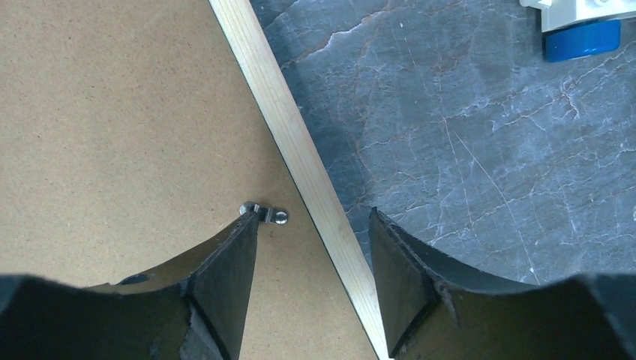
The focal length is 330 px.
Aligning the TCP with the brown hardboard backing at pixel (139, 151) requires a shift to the left.
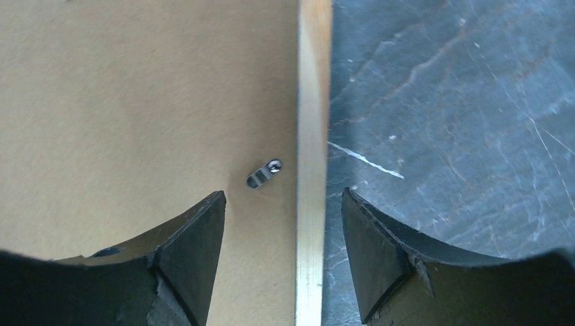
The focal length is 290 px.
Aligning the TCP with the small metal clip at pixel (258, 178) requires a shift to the left.
